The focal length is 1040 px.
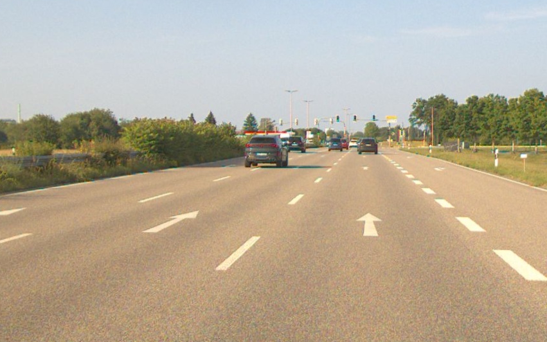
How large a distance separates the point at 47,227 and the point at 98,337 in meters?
9.79

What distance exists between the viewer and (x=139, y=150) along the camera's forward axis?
4876cm

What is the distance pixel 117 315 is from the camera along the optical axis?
361 inches

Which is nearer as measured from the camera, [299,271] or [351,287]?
[351,287]

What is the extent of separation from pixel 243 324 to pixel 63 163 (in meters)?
28.9

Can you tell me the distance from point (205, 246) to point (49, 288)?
4.27 meters

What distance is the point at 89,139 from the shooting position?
43.3 meters

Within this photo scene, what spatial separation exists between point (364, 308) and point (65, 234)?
8074 mm

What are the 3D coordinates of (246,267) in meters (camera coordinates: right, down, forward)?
(-0.31, 1.09, 12.39)

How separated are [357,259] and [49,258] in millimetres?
3834

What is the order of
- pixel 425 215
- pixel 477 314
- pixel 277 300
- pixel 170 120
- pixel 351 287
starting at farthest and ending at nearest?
1. pixel 170 120
2. pixel 425 215
3. pixel 351 287
4. pixel 277 300
5. pixel 477 314

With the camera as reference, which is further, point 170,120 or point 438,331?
point 170,120

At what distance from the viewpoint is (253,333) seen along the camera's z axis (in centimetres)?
830

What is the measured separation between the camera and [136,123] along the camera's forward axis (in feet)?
168

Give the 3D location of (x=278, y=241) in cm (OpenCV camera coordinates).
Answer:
(9, 100, 1558)

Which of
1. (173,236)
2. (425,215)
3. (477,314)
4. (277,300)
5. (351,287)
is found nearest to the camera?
(477,314)

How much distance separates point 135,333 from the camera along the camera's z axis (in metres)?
8.31

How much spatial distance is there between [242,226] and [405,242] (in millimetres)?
3572

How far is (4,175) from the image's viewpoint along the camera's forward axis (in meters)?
27.8

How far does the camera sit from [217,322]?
342 inches

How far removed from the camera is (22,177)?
105 ft

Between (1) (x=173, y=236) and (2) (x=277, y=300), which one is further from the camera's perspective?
(1) (x=173, y=236)

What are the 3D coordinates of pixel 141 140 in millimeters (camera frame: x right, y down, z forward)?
(-6236, -1396, 50091)
